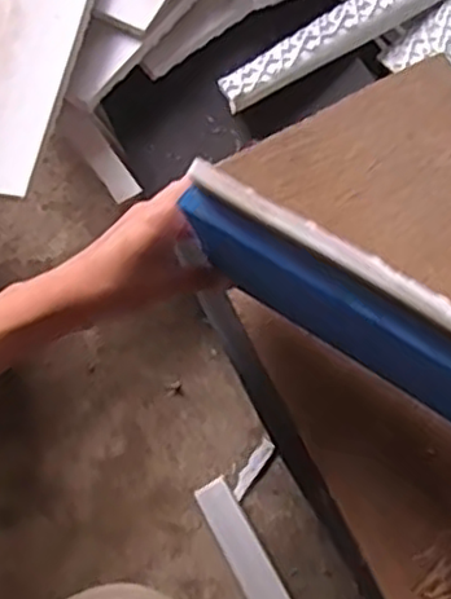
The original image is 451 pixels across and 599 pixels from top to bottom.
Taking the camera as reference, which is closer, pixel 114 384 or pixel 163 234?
pixel 163 234

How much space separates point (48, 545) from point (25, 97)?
32.2 centimetres

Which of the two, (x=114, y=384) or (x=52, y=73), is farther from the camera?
(x=114, y=384)

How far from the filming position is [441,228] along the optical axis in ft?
1.81

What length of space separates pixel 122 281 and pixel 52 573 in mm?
264

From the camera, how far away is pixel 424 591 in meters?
0.50

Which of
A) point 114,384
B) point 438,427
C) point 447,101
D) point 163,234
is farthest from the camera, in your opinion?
point 114,384

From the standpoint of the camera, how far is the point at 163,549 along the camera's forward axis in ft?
1.97

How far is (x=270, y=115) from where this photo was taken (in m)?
0.59

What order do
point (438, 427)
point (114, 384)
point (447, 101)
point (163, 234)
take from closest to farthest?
point (163, 234) → point (438, 427) → point (447, 101) → point (114, 384)

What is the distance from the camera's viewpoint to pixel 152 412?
0.62m

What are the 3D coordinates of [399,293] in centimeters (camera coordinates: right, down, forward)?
(7.9, -0.3, 36.3)

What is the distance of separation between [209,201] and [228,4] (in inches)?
10.64

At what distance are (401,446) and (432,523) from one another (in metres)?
0.05

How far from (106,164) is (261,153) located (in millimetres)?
115

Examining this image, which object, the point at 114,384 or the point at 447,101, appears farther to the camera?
the point at 114,384

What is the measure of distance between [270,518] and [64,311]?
0.25 metres

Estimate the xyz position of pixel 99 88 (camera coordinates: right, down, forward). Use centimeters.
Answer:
(-9.3, -15.6, 58.1)

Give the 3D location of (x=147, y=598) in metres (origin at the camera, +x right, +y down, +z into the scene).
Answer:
(-0.052, 0.198, 0.561)

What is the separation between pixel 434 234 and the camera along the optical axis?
55.1cm

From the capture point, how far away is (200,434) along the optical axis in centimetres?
61.4

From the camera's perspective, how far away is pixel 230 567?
0.59 m

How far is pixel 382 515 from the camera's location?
517 mm
